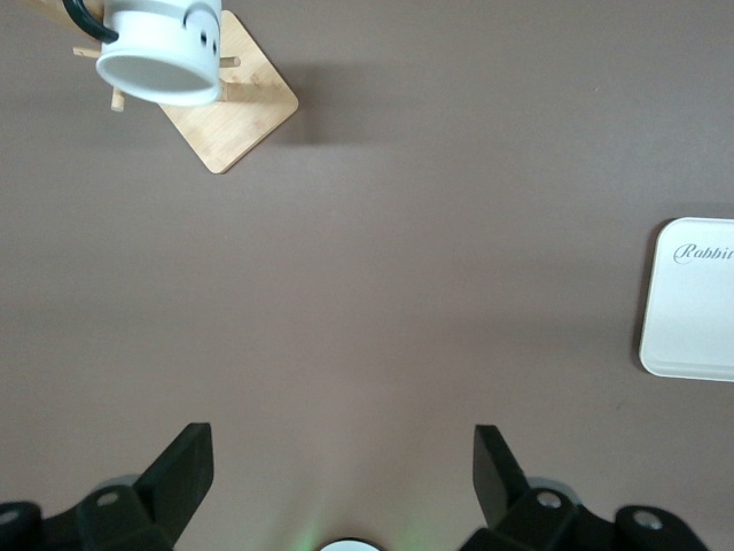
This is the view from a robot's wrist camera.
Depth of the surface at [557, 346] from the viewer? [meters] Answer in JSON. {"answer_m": 0.634}
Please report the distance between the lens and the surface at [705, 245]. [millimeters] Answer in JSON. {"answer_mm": 589}
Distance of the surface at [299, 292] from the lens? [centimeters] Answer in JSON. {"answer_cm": 65.7}
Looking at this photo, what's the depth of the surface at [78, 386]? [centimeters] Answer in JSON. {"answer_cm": 72.1}
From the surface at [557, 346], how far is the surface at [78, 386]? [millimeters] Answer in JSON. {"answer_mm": 755}
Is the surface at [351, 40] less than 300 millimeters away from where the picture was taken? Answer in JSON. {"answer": false}
